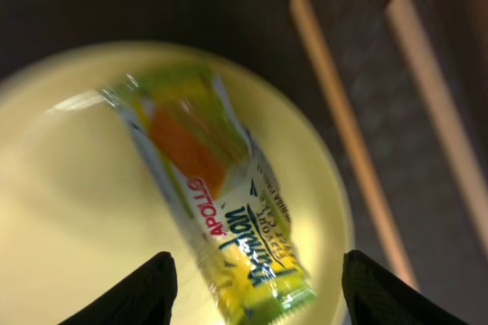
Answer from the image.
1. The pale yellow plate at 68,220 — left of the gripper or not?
Yes
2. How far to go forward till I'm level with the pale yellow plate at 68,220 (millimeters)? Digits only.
42
